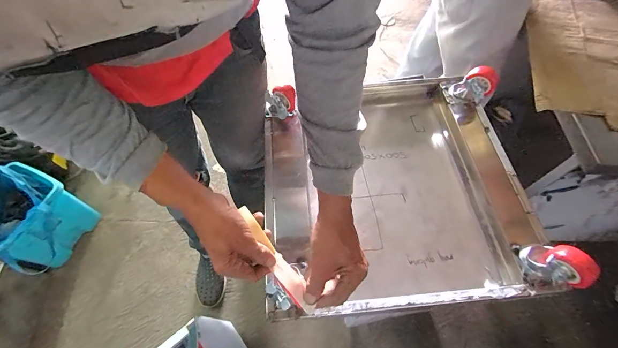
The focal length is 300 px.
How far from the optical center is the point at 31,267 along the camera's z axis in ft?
2.979

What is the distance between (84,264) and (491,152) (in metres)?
1.337

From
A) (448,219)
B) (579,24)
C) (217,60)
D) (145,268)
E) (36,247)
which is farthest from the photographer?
(145,268)

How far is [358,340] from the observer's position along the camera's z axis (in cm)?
95.9

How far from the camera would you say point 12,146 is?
104.8 cm

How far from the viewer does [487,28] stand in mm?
707

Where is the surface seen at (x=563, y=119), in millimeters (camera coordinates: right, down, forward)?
(495, -107, 583)

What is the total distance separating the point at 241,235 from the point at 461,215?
0.433 meters

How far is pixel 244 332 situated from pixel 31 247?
69.9cm

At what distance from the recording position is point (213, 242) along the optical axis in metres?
0.376

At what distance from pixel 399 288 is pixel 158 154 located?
0.436m

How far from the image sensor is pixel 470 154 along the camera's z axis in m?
0.641

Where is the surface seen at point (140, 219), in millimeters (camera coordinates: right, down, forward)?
(-668, 179, 1189)

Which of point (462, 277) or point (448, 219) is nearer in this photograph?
point (462, 277)

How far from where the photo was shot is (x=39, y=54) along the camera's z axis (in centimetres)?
18.6

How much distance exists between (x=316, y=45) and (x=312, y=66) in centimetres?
2.5

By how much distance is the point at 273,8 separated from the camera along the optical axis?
0.571 m

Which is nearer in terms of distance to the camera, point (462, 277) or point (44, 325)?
point (462, 277)

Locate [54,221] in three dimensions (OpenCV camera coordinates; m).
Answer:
(-0.842, 0.157, 0.994)

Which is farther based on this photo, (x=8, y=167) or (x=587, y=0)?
(x=8, y=167)

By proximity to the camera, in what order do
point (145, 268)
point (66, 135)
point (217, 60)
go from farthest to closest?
1. point (145, 268)
2. point (217, 60)
3. point (66, 135)

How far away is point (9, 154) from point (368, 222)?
49.78 inches

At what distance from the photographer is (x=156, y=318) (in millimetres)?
1079
